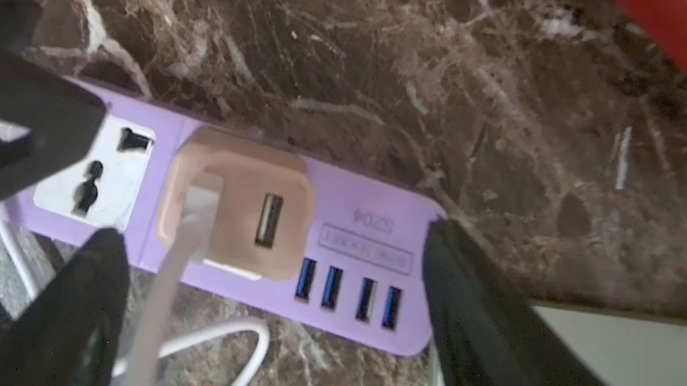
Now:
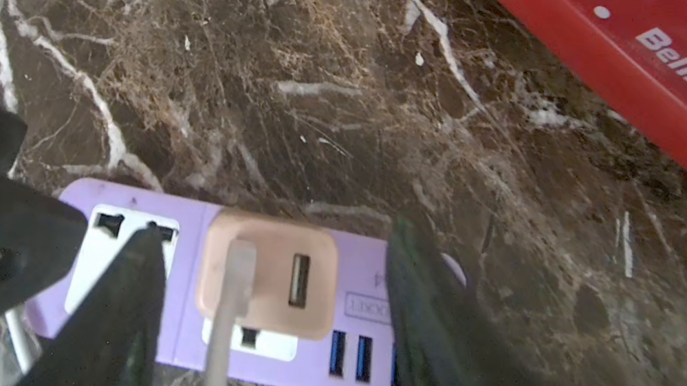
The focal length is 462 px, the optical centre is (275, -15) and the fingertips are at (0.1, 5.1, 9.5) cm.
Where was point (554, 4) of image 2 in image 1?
out of view
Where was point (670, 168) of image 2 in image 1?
[684, 86]
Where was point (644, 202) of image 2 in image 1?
[648, 119]
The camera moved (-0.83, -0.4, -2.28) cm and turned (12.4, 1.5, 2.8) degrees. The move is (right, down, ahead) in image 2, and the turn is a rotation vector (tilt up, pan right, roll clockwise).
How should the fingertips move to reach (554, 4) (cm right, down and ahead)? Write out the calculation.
In image 1: out of view, so can't triangulate
Depth ≈ 22.0 cm
Right of the camera = (x - centre x) × depth / focal length = (554 - 275) × 22.0 / 462 = 13.3 cm
Down from the camera = (y - centre y) × depth / focal length = (4 - (-15)) × 22.0 / 462 = 0.9 cm
Offset = (right, down, depth) - fingertips = (13.3, 0.9, 22.0) - (0.1, 5.1, 9.5) = (13.2, -4.2, 12.5) cm
Between the fingers? no
